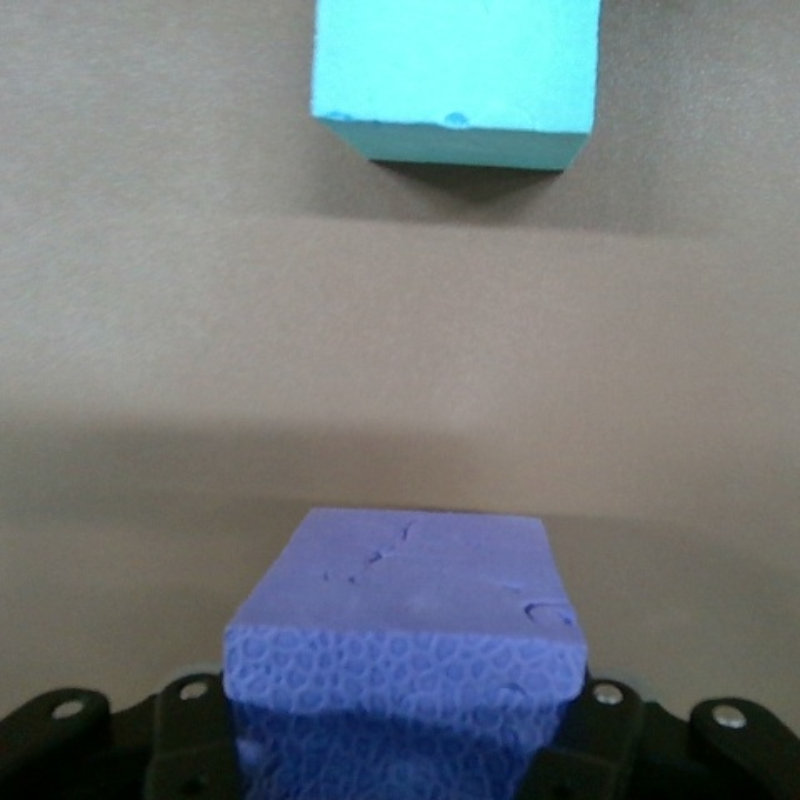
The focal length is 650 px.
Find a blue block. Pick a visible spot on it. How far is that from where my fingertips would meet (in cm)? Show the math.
Where the fingertips would meet: pixel (418, 651), depth: about 16.4 cm
Blue block: pixel (440, 82), depth: about 13.6 cm
Ahead = object depth - fingertip depth = 13.6 - 16.4 = -2.8 cm
Right of the fingertips: about 0.7 cm
Down from the fingertips: about -13.1 cm
Total distance = sqrt(ahead^2 + right^2 + down^2) = sqrt((-2.8)^2 + 0.7^2 + (-13.1)^2) = 13.4 cm
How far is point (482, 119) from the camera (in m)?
0.14
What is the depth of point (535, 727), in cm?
10.8
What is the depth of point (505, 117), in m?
0.14
